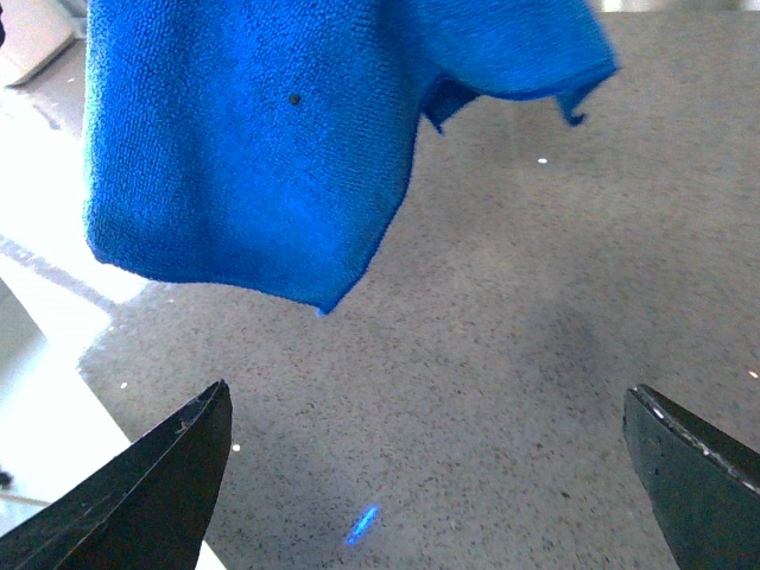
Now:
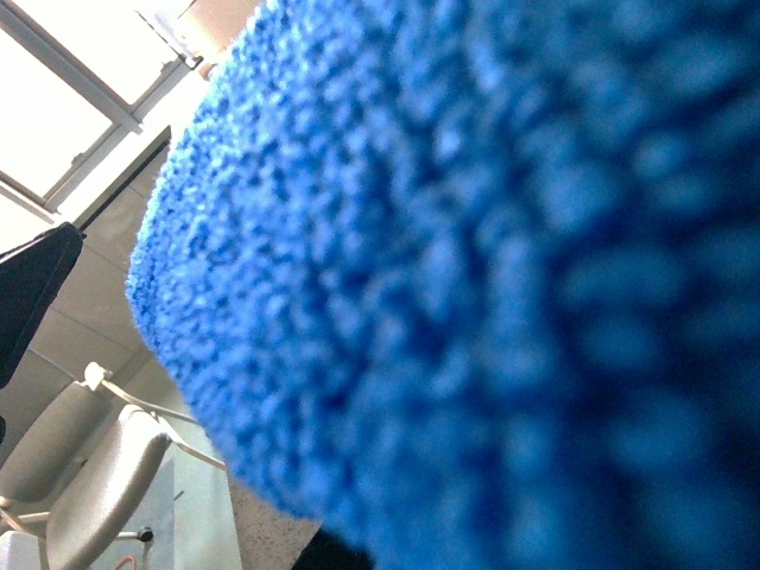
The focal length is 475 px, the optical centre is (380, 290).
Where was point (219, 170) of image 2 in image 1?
out of view
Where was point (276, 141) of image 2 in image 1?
out of view
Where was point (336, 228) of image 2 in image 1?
out of view
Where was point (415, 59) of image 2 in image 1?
out of view
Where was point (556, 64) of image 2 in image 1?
out of view
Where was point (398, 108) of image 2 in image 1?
out of view
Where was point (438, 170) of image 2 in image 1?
out of view
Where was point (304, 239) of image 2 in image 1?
out of view
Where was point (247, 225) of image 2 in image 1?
out of view
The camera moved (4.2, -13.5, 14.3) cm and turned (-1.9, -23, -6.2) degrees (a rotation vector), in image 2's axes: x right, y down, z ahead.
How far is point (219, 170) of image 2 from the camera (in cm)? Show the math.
In image 1: out of view, so can't triangulate
Estimated depth ~ 7.3 cm
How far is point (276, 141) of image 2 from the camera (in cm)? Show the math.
In image 1: out of view, so can't triangulate
Estimated depth ~ 6.5 cm
